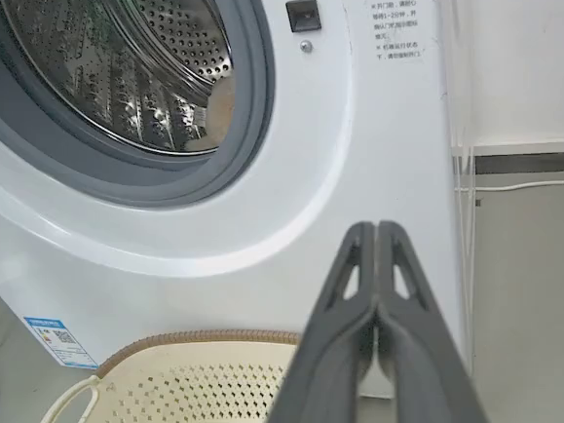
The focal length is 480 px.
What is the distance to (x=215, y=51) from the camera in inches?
31.65

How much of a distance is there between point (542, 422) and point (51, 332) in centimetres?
66.2

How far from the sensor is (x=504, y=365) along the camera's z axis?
0.592m

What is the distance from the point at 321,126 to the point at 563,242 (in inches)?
22.02

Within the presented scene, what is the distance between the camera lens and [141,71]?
674 mm

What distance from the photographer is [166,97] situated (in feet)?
2.273

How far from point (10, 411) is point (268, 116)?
0.670 meters

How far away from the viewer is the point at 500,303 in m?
0.672

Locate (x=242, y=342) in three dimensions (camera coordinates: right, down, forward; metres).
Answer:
(-0.045, 0.149, 0.563)

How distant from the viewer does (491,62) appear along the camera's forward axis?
2.605 feet

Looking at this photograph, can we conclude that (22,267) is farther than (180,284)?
Yes

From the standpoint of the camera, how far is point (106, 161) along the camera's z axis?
1.834 ft

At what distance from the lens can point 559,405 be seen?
526mm

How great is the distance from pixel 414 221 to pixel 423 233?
0.015 meters

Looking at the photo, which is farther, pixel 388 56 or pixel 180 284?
pixel 180 284

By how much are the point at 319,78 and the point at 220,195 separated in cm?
16.7

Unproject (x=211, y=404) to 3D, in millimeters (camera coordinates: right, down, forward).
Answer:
(-88, 247, 634)

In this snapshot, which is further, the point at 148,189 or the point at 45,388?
the point at 45,388

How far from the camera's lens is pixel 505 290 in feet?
2.253

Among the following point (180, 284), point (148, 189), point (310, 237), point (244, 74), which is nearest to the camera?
point (244, 74)

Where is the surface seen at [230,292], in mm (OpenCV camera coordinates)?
(-55, 87, 533)

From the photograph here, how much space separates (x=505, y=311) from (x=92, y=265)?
0.549 m

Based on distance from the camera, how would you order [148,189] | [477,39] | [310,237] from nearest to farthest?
1. [310,237]
2. [148,189]
3. [477,39]
